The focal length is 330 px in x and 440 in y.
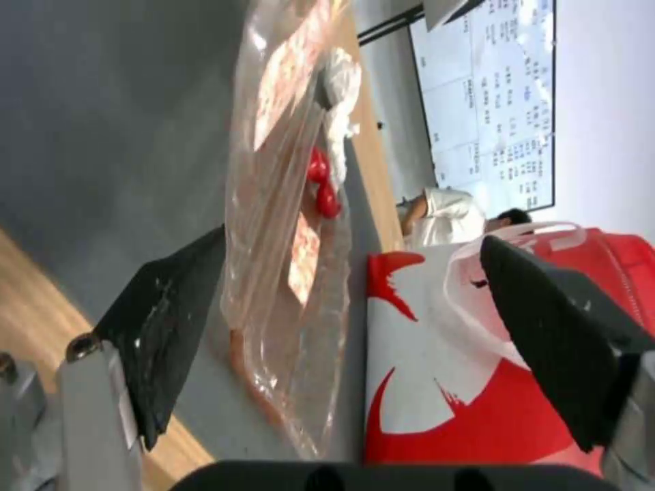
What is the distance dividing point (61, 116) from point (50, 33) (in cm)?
2.2

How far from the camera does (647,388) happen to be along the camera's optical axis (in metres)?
0.067

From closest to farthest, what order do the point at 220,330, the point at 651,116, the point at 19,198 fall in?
the point at 19,198 < the point at 220,330 < the point at 651,116

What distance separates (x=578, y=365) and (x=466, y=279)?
28.0 cm

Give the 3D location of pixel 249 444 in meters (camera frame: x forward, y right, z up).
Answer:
(0.187, -0.043, -0.085)

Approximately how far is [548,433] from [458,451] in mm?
70

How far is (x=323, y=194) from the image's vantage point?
0.290 metres

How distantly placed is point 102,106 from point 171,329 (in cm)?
8.7

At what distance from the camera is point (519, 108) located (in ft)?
8.384

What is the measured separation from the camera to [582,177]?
103.55 inches

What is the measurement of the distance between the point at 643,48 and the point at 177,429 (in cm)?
310.2

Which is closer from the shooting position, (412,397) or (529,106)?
(412,397)

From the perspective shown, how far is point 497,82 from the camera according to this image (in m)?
2.521

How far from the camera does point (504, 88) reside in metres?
2.525

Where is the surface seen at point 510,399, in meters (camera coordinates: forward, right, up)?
(0.274, 0.155, -0.097)

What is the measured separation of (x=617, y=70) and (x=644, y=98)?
26.8 cm

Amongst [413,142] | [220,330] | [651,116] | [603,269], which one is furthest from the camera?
[413,142]

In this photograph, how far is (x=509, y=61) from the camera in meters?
2.425

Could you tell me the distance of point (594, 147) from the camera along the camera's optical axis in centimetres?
250.3

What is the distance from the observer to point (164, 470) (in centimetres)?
13.7

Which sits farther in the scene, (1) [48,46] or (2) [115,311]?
(1) [48,46]

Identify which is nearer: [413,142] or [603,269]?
[603,269]

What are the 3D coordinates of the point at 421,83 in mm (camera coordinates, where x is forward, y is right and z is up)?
(2878, 841, 1050)
